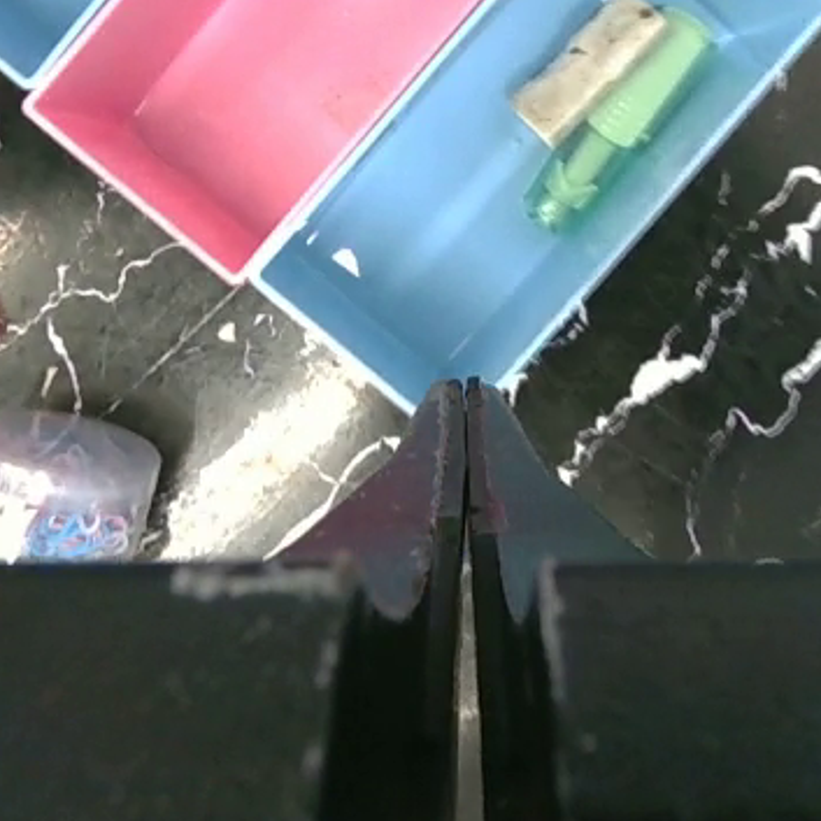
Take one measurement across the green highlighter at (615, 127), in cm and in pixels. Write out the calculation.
Real size ≈ 8.4 cm
Edge pixels: (542, 224), (697, 21)
Size in the image = √((697 - 542)² + (224 - 21)²) = 255 px
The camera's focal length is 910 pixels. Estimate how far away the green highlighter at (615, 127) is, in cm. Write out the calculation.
Distance = focal length · real size / size in the image = 910 · 8.4 / 255 = 30.0 cm
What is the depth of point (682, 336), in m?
0.33
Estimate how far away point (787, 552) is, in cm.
33.8
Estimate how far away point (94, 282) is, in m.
0.32
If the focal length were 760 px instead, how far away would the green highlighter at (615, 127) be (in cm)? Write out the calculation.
Distance = focal length · real size / size in the image = 760 · 8.4 / 255 = 25.0 cm
